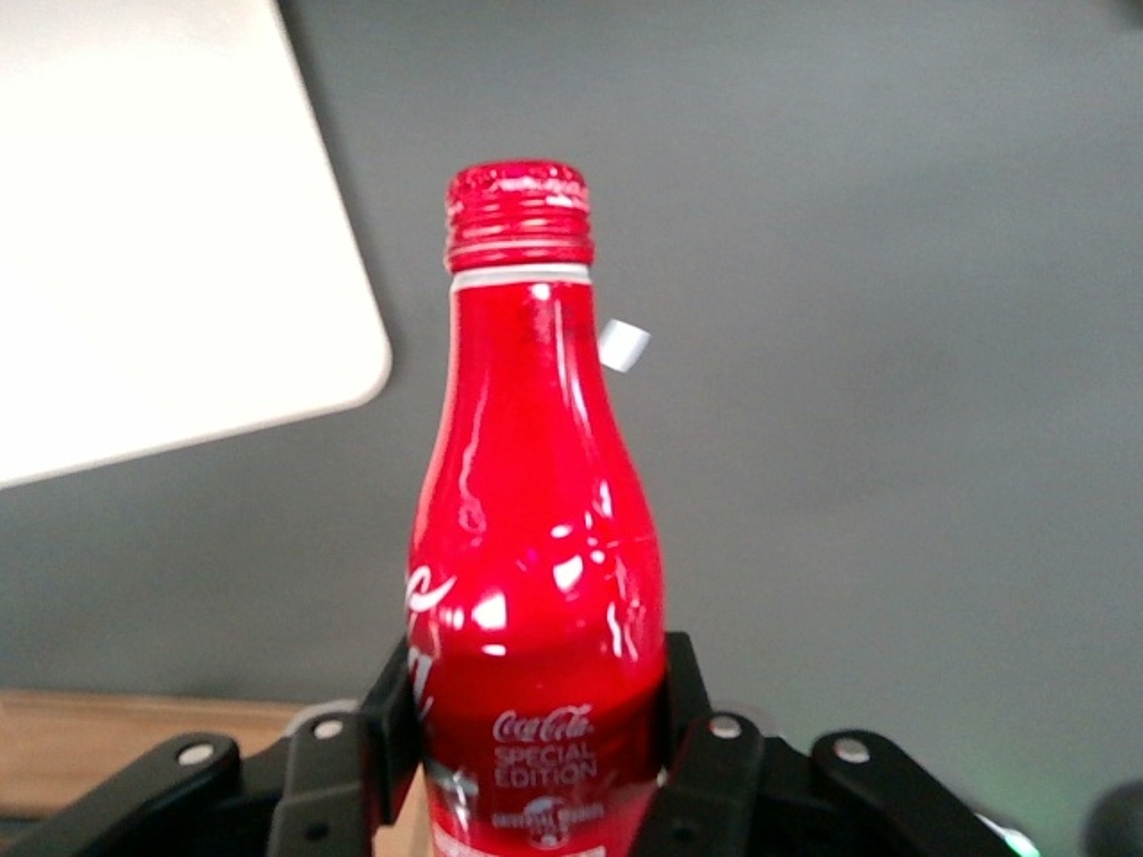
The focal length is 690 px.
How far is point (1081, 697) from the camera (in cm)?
58.1
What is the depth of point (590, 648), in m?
0.113
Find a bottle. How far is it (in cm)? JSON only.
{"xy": [533, 584], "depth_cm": 11.1}
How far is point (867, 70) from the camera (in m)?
0.389
